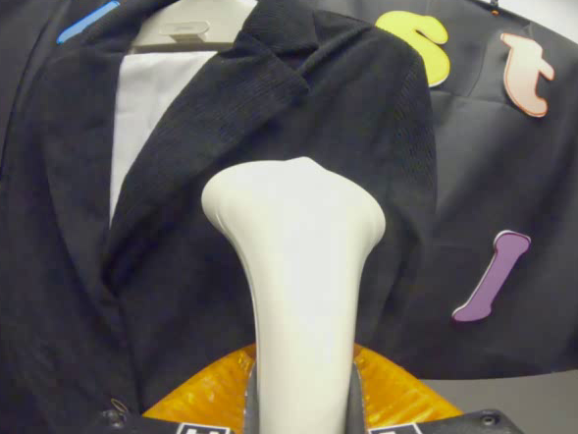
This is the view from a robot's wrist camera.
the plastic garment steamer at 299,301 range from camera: 4 inches
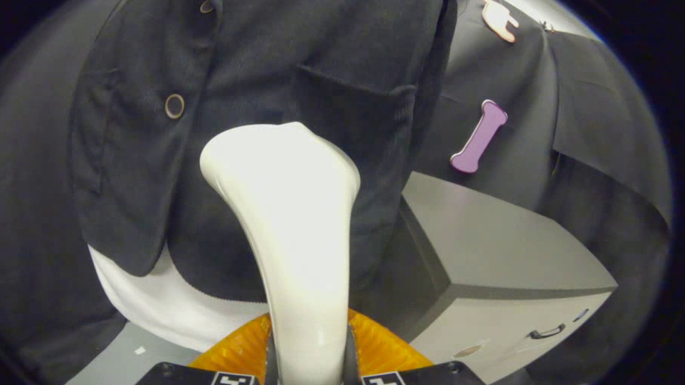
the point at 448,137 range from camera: 27 inches
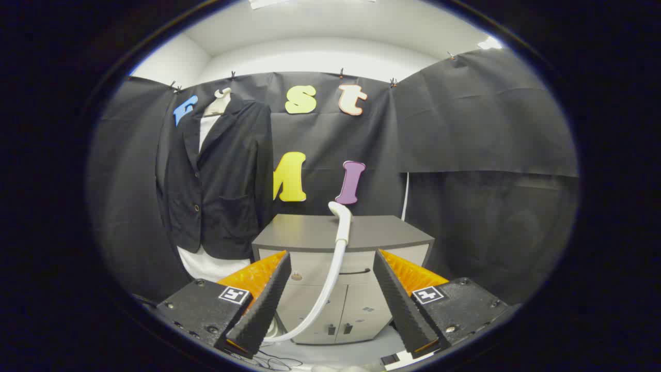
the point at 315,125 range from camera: 37 inches
